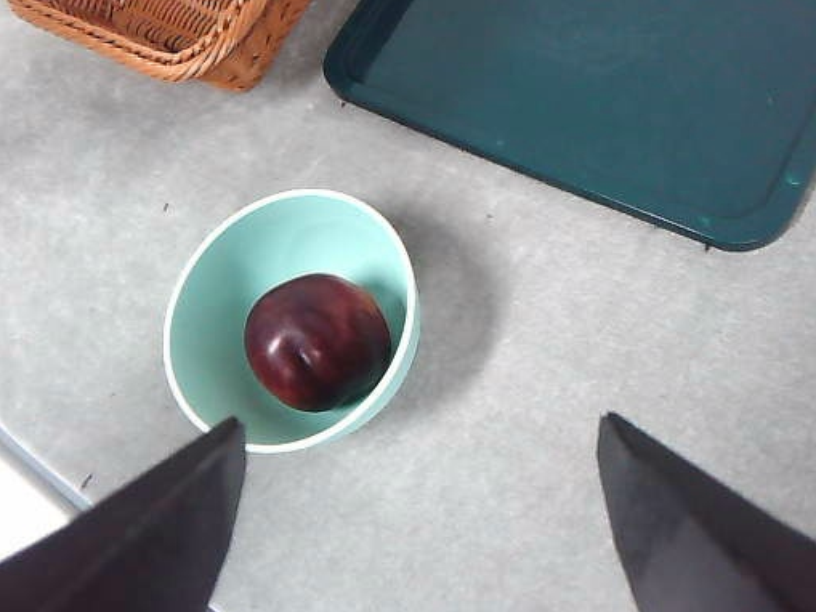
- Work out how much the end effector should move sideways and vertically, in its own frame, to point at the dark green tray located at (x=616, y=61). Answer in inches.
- Right: 4.0 inches and up: 1.4 inches
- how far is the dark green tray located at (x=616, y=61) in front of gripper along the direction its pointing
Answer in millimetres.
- About 281 millimetres
